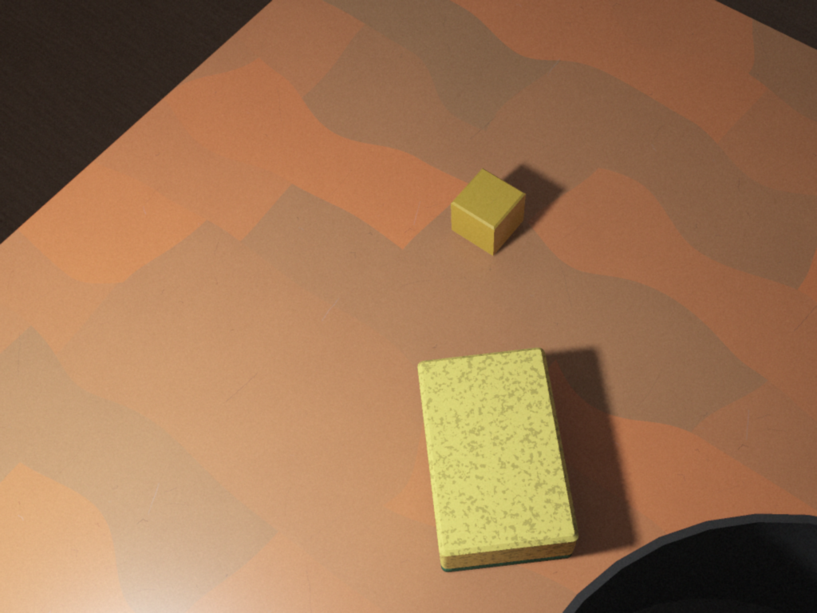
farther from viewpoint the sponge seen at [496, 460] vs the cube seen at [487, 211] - the cube
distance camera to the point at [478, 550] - 0.421 metres
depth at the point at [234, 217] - 0.546 metres
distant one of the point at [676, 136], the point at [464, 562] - the point at [676, 136]
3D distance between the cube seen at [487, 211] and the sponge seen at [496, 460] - 0.135 metres
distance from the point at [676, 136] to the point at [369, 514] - 0.272 metres
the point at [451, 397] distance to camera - 0.454 metres
